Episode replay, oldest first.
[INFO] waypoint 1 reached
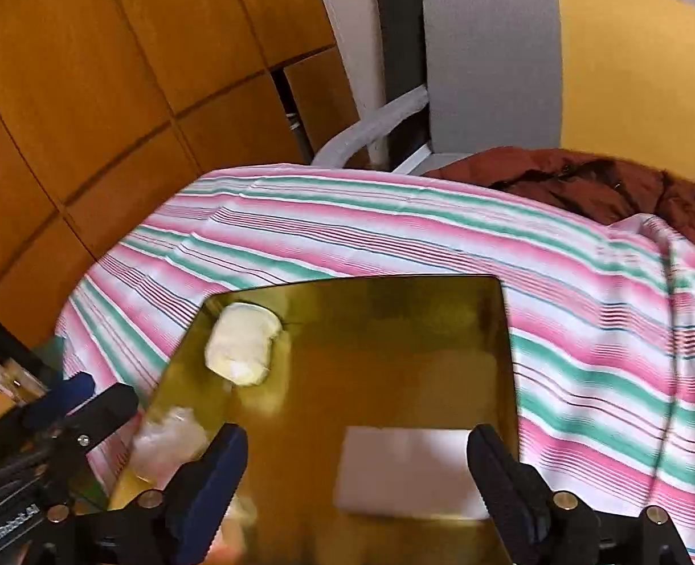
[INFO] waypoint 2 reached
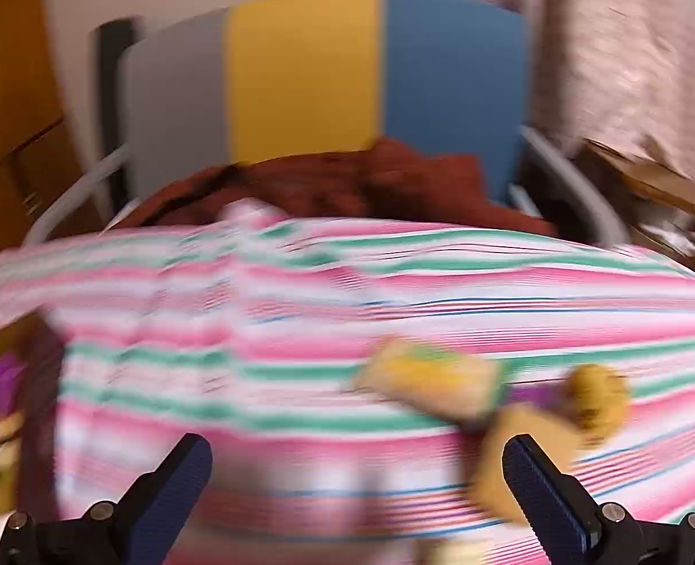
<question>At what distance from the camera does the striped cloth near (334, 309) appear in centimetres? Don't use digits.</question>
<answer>thirty-one centimetres</answer>
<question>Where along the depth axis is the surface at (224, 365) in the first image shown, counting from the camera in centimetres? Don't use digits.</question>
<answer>twenty-eight centimetres</answer>
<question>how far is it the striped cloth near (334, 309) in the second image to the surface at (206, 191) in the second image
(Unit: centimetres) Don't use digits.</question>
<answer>forty-six centimetres</answer>
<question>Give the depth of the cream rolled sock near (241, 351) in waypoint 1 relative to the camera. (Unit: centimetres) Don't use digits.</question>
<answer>twenty-eight centimetres</answer>
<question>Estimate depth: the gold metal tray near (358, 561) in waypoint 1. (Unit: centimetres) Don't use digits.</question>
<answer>seventeen centimetres</answer>
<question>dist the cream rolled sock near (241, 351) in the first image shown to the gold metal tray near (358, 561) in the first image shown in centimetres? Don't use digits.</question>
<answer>nineteen centimetres</answer>
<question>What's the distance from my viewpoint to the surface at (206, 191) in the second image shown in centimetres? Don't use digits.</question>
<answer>sixty-three centimetres</answer>
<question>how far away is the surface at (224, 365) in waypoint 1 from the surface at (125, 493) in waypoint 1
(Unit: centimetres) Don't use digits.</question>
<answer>fourteen centimetres</answer>
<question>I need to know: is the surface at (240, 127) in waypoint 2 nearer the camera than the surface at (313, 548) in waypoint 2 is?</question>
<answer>no</answer>
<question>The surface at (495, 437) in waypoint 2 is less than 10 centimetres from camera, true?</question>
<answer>no</answer>
